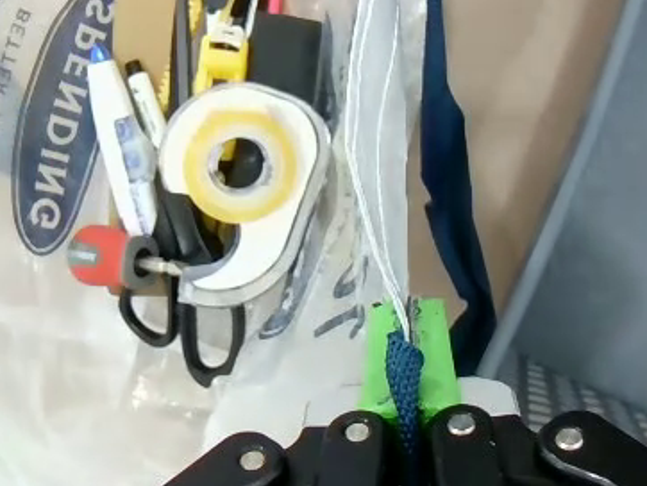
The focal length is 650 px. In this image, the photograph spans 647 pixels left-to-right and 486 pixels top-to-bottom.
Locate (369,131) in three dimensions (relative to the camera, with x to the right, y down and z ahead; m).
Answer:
(0.009, -0.022, 0.128)

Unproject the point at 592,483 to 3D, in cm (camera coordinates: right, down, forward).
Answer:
(4.1, 3.7, 8.9)

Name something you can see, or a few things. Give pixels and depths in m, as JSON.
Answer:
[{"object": "tape roll", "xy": [245, 165], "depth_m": 0.219}]

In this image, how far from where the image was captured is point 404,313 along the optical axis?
5.26 inches

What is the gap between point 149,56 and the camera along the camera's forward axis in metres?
0.24

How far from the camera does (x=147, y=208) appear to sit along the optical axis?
238mm

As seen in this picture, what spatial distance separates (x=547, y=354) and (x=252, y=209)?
0.571 feet

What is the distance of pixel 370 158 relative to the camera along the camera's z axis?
0.421 feet

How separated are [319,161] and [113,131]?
0.277ft

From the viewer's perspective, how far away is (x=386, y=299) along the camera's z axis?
0.458ft

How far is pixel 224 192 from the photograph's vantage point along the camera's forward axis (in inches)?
8.55

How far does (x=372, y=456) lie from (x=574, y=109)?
0.827 feet

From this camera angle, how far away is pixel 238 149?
8.64 inches

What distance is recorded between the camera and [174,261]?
0.754 feet

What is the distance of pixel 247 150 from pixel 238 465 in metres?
0.14
